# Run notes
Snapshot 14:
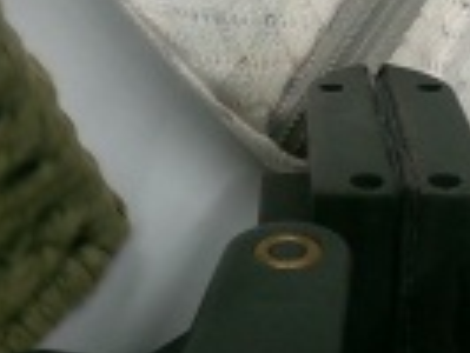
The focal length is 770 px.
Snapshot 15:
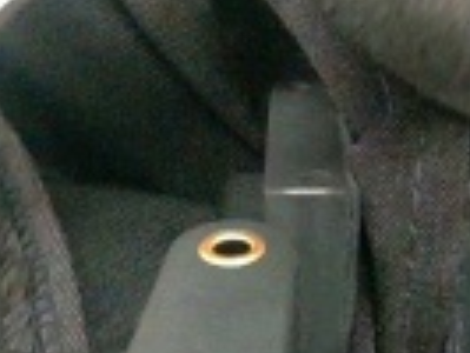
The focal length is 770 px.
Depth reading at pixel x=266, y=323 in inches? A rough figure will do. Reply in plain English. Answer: I'd estimate 3 inches.
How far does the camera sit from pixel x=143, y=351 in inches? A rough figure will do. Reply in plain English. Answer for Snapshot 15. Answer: About 3 inches from the camera.
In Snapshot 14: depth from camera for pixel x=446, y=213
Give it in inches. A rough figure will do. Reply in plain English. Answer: Approximately 3 inches.
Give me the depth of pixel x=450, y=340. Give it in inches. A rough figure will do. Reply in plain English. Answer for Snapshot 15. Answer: Close to 3 inches.
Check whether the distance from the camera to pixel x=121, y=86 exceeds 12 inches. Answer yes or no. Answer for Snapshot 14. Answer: No.
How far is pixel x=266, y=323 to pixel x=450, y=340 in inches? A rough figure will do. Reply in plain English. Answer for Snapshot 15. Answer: roughly 1 inch
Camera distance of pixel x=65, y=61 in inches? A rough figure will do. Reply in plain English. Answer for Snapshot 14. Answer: About 5 inches from the camera.
